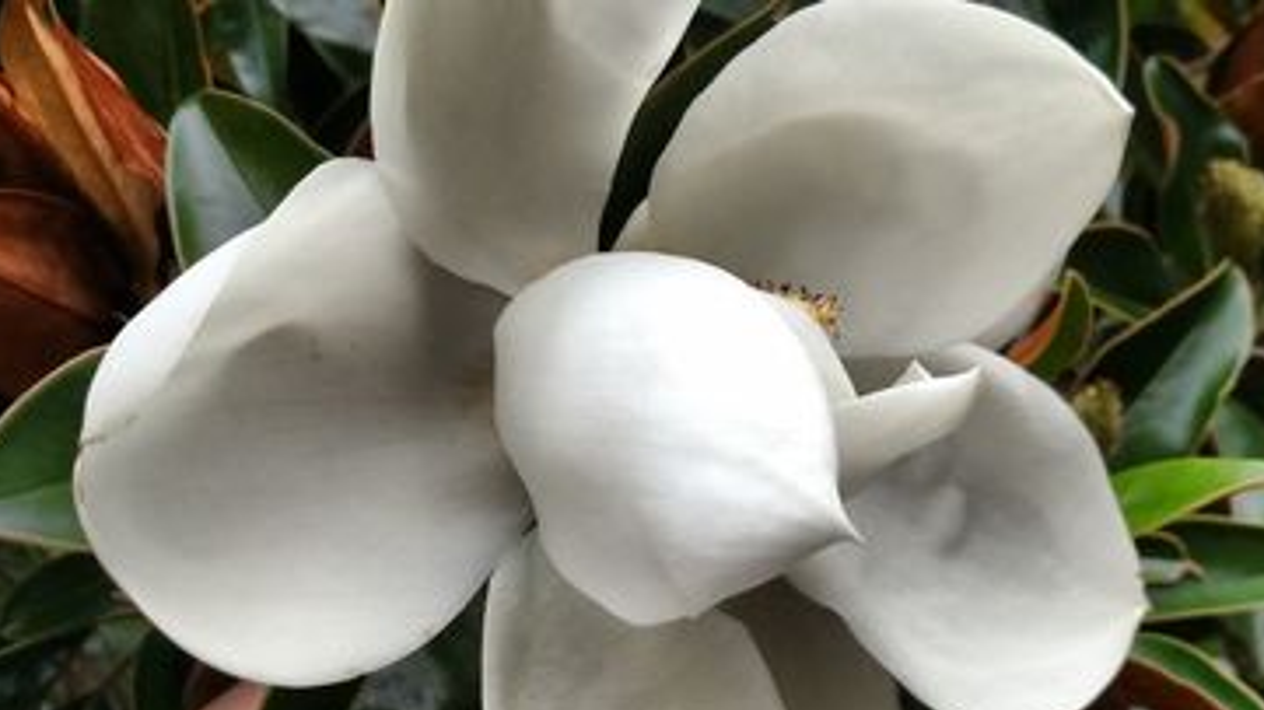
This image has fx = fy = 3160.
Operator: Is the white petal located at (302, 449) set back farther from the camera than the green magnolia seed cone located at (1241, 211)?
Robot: Nope.
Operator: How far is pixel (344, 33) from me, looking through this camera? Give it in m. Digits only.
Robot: 0.878
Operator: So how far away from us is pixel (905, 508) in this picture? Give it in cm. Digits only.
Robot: 70.5
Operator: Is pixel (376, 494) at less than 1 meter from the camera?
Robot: Yep.
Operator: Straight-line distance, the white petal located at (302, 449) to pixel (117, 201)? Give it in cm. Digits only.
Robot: 17.0
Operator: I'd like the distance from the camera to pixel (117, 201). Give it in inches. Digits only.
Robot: 31.2
